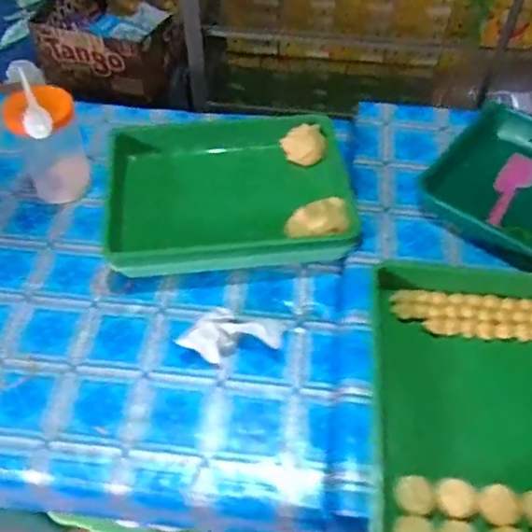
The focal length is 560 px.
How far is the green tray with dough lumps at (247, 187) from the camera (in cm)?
87.1
